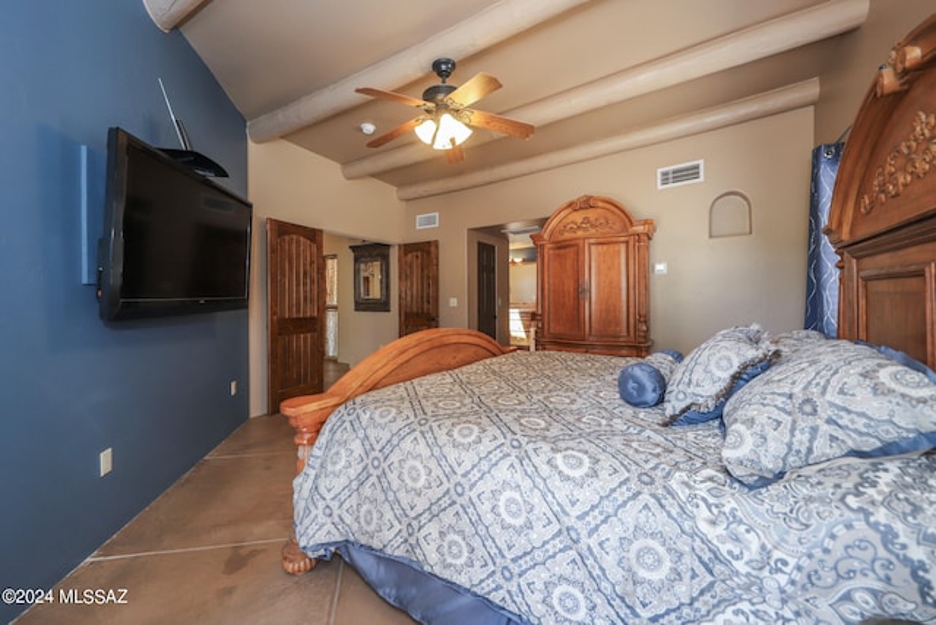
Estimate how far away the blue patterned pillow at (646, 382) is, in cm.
144.0
